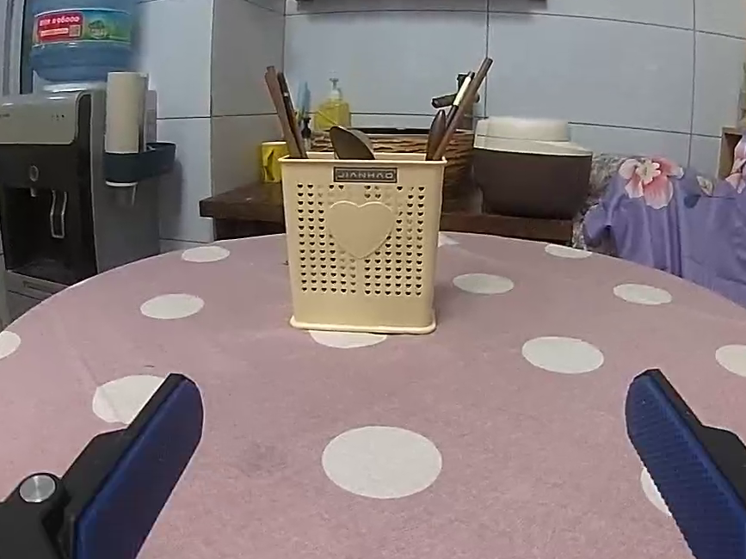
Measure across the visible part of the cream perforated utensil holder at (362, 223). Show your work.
True size ≈ 13.1 cm
Edges: (286, 243), (436, 243)
Size in pixels = 436 - 286 = 150 px
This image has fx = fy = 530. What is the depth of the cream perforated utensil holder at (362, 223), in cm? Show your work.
Distance from the camera = focal length * true size / size in pixels = 530 * 13.1 / 150 = 46.3 cm
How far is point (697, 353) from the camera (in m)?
0.42
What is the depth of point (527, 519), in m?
0.24
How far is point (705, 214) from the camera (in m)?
0.91
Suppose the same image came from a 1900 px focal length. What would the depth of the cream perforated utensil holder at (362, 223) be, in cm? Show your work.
Distance from the camera = focal length * true size / size in pixels = 1900 * 13.1 / 150 = 165.9 cm
